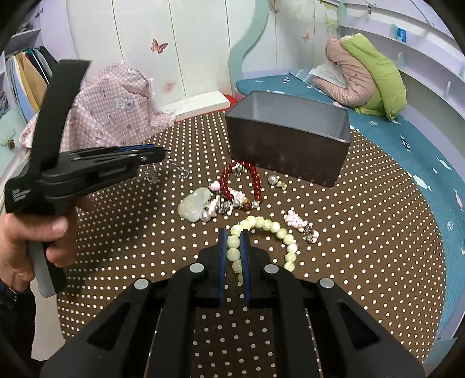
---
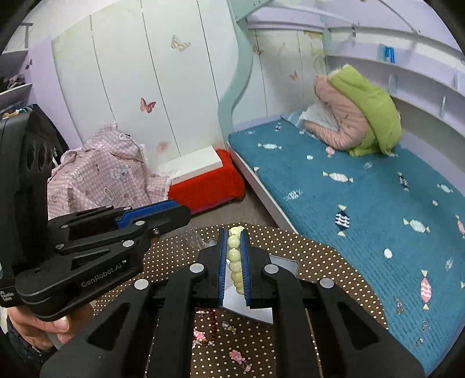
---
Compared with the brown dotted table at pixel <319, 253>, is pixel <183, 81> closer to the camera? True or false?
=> false
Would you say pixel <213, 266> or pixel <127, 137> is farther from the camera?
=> pixel <127, 137>
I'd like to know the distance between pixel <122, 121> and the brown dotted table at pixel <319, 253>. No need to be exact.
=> approximately 141 centimeters
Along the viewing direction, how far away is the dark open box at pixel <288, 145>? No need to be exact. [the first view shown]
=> approximately 18 centimeters
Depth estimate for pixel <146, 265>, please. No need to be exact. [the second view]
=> approximately 33 centimeters
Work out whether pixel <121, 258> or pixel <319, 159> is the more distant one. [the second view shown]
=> pixel <319, 159>
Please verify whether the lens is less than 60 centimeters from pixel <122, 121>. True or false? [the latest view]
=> false
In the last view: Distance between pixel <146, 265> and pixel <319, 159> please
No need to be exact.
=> approximately 99 centimeters
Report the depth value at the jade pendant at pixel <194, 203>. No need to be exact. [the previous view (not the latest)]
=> approximately 19 centimeters
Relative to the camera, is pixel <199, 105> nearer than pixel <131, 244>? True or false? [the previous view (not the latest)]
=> false
